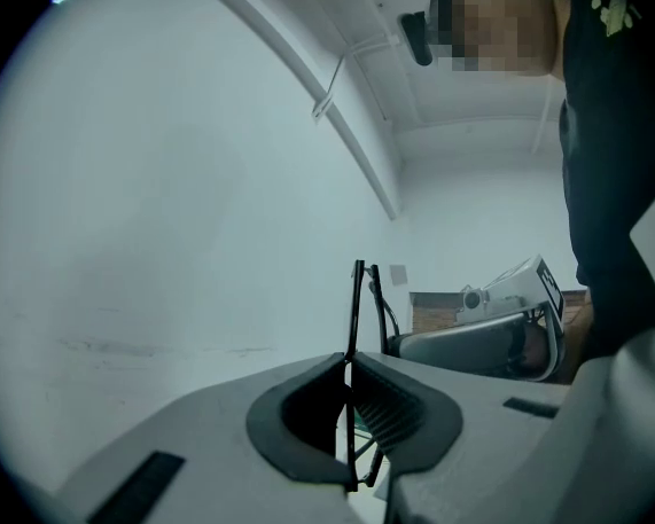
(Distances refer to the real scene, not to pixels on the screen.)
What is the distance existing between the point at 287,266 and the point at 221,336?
282 millimetres

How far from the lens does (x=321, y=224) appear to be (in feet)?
2.383

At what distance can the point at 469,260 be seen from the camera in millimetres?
1260

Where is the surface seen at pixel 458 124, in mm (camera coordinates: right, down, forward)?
(1395, -1554, 1306)

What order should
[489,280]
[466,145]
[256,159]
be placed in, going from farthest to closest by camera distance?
[466,145], [489,280], [256,159]

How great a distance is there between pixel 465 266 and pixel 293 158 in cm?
157.4

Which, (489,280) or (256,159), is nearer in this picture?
(256,159)

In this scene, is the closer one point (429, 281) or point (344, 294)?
point (344, 294)

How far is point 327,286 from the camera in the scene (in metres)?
0.739

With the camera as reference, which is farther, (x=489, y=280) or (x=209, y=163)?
(x=489, y=280)

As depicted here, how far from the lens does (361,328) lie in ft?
3.305

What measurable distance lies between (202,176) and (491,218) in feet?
6.771

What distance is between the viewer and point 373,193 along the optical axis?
1.290 metres

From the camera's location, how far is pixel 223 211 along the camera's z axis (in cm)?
39.4

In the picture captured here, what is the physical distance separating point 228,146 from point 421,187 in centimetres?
199.7

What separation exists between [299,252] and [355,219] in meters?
0.504

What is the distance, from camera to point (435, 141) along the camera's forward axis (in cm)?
161.4

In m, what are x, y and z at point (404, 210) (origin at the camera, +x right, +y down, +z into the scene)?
(0.851, -0.588, 1.785)

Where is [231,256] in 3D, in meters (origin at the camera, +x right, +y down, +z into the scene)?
(-0.242, -0.015, 0.410)

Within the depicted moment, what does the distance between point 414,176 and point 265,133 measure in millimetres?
1972

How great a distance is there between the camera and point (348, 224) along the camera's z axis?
91.5 centimetres

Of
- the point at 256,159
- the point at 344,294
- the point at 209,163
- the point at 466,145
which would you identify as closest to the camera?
the point at 209,163

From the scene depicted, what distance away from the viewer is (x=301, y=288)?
609mm
